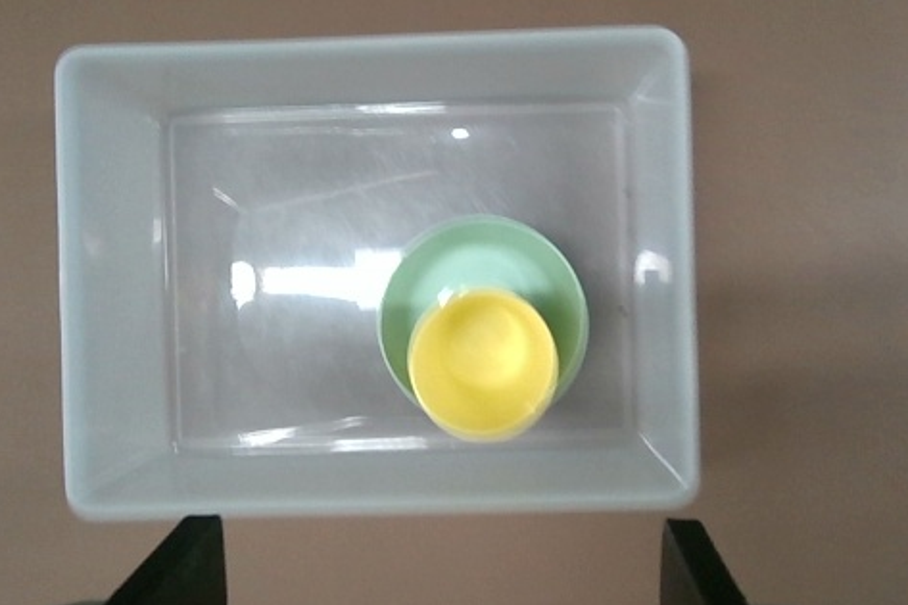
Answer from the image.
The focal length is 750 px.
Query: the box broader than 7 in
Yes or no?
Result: yes
